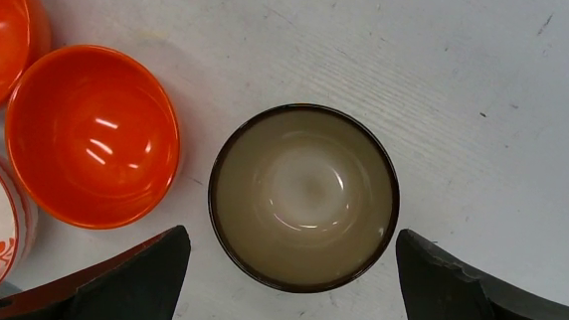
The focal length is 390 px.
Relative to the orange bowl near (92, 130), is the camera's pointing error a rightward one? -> Yes
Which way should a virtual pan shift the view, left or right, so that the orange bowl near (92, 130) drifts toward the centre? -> Left
